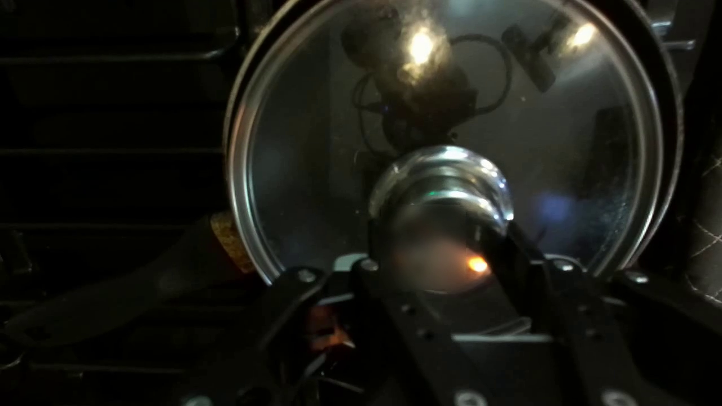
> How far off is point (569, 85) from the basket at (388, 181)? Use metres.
No basket in view.
